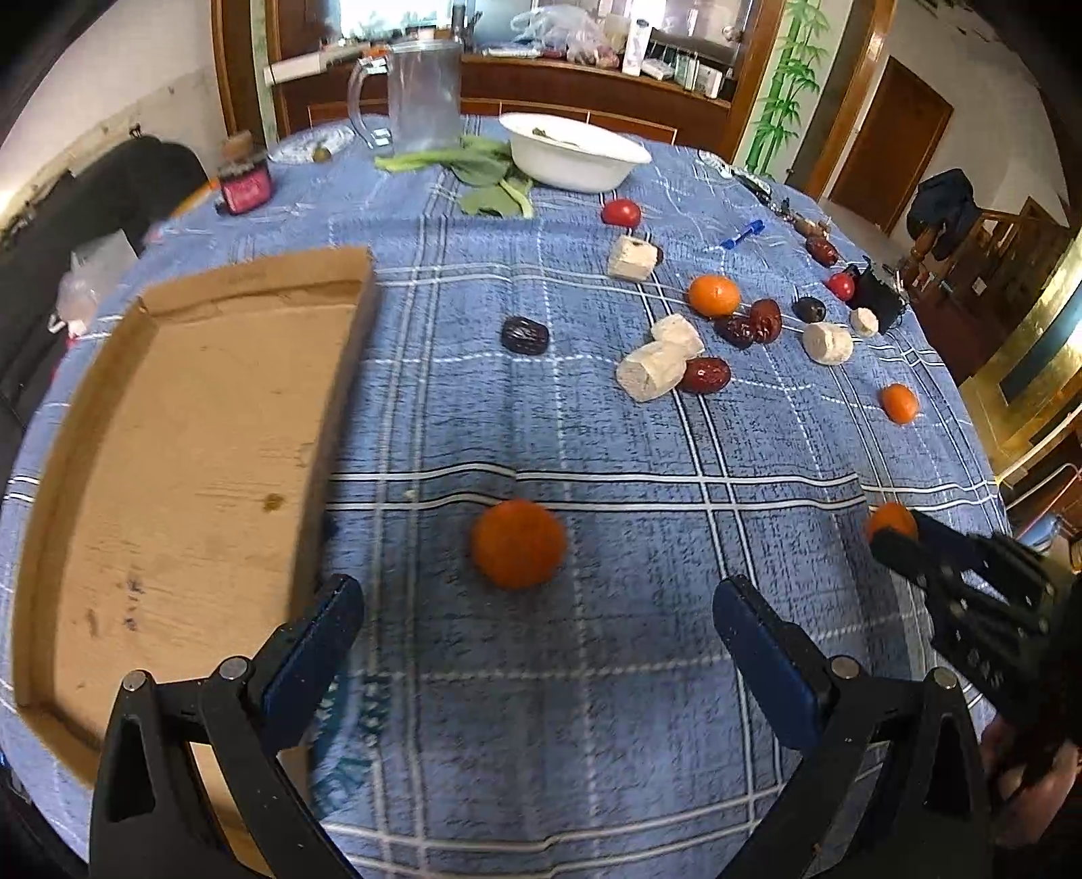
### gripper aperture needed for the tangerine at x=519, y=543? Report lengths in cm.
about 3.7 cm

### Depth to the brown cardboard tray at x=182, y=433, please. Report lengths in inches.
about 6.6 in

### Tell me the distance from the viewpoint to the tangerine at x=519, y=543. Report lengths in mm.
about 143 mm

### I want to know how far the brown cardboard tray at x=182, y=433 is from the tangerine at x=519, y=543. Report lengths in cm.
about 19.9 cm

